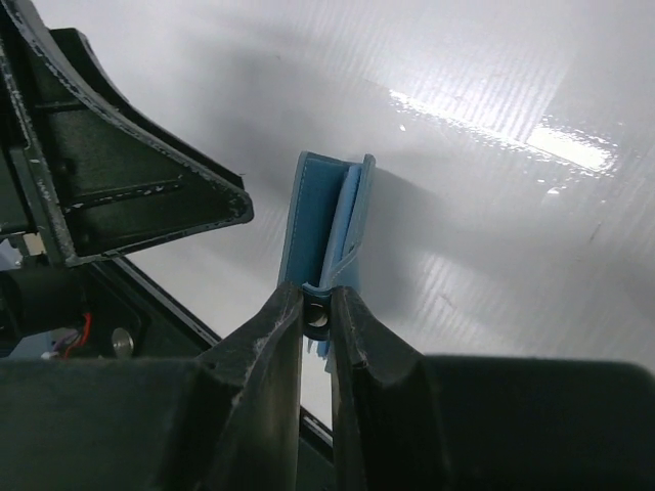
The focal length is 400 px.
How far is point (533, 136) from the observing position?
0.678 ft

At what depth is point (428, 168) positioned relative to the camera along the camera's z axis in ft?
0.759

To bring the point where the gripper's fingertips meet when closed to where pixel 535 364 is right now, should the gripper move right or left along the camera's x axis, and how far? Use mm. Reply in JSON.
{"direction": "right", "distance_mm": 20}

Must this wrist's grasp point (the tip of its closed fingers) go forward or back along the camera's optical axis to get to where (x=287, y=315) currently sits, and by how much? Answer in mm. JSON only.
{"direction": "back", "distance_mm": 43}

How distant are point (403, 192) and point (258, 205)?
0.103 m

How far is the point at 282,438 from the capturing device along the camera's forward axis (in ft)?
0.249

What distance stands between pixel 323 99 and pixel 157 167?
0.124 metres

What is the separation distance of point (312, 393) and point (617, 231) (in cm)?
20.5

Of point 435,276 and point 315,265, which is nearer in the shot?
point 315,265

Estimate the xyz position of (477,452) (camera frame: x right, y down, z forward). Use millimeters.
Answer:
(11, 15, 30)

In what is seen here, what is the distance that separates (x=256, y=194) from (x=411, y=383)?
0.256 metres

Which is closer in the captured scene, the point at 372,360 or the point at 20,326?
the point at 372,360

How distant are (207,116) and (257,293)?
134 millimetres

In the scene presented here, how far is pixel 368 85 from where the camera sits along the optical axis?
0.787ft

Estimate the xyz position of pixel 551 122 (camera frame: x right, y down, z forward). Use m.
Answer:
(0.112, -0.063, 0.203)

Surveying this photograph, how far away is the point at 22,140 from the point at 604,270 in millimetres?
259

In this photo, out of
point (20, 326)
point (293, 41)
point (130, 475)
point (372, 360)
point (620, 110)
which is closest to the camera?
point (130, 475)

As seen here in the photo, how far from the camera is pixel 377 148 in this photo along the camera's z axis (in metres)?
0.242

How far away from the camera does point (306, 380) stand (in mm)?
282

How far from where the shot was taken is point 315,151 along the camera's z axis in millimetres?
260

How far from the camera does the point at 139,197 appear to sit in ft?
0.555

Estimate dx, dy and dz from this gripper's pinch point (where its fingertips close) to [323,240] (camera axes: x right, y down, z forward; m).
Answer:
(0.001, -0.022, 0.039)

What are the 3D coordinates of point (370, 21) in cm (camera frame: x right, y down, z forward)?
(2.5, -13.2, 23.5)

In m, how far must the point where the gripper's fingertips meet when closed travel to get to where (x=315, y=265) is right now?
0.038

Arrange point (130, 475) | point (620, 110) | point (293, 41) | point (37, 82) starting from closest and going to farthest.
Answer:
point (130, 475), point (37, 82), point (620, 110), point (293, 41)

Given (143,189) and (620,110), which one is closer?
(143,189)

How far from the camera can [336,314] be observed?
11.7 cm
